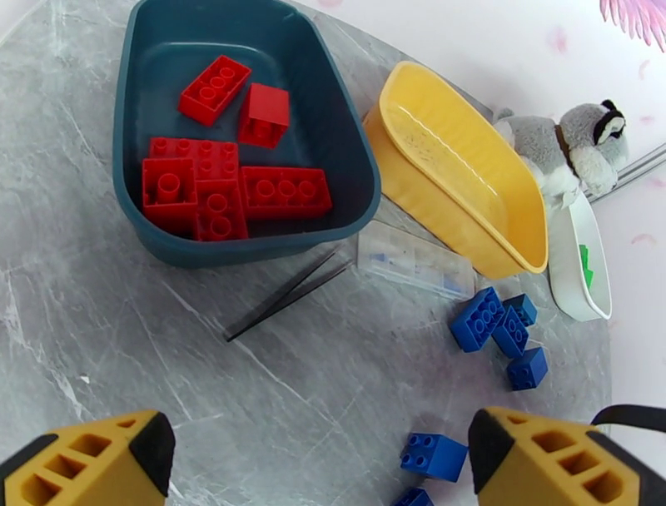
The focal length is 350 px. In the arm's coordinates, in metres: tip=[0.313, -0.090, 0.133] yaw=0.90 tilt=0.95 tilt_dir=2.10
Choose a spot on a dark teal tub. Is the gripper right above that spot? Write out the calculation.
Dark teal tub: pixel (334, 125)
Going straight down, the gripper lands at: (231, 410)
Offset right in the picture ≈ 0.048 m
Offset up in the picture ≈ 0.199 m
Picture right, in the arm's axes = (cos(yaw), sin(yaw)) = (cos(0.90), sin(0.90)) = (0.622, 0.783)
Picture up, in the arm's axes = (-sin(yaw), cos(yaw)) = (-0.783, 0.622)
Move = offset right × picture right + offset up × picture up = 0.048 × (0.622, 0.783) + 0.199 × (-0.783, 0.622) = (-0.126, 0.161) m
New position = tip + move = (0.313, -0.090) + (-0.126, 0.161) = (0.187, 0.071) m
Length of the move = √((-0.126)² + 0.161²) = 0.204 m
Lined up (within 0.02 m)? 0.204 ≥ 0.02, so no
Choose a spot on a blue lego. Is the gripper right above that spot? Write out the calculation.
Blue lego: pixel (433, 456)
Going straight down, the gripper lands at: (231, 410)
Offset right in the picture ≈ 0.138 m
Offset up in the picture ≈ -0.040 m
Picture right, in the arm's axes = (cos(yaw), sin(yaw)) = (cos(0.90), sin(0.90)) = (0.622, 0.783)
Picture up, in the arm's axes = (-sin(yaw), cos(yaw)) = (-0.783, 0.622)
Move = offset right × picture right + offset up × picture up = 0.138 × (0.622, 0.783) + (-0.040) × (-0.783, 0.622) = (0.117, 0.083) m
New position = tip + move = (0.313, -0.090) + (0.117, 0.083) = (0.430, -0.007) m
Length of the move = √(0.117² + 0.083²) = 0.143 m
Lined up (within 0.02 m)? 0.143 ≥ 0.02, so no
